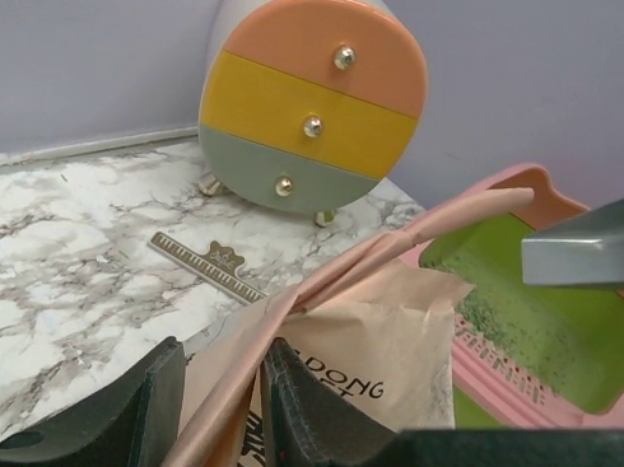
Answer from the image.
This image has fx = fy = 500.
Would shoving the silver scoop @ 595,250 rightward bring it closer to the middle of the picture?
No.
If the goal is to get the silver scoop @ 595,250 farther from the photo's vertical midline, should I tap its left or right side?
Left.
